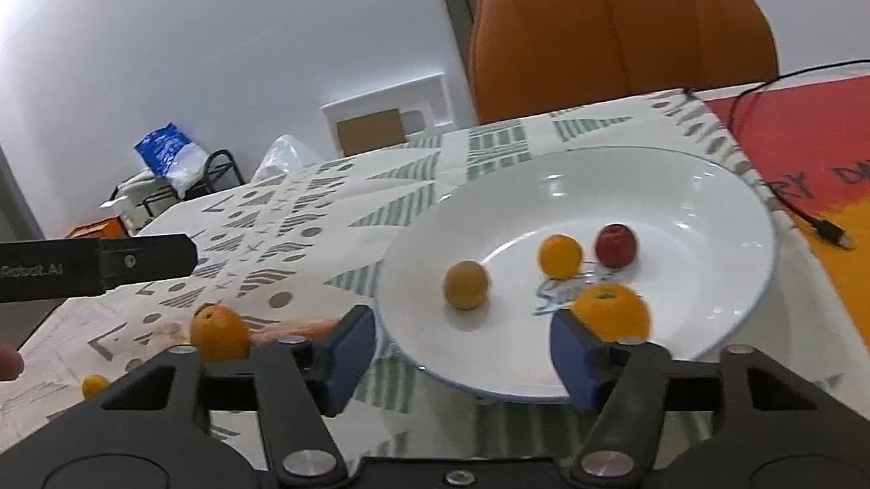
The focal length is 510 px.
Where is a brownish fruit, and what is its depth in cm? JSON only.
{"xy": [464, 284], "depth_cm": 26.9}
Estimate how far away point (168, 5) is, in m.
1.67
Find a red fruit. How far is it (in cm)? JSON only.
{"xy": [615, 244], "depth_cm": 26.6}
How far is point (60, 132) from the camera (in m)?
1.95
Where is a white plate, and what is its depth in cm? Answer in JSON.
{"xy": [703, 180], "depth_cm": 27.1}
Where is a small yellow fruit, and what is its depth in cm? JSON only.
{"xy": [559, 256], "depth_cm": 26.9}
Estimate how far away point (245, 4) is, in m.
1.66
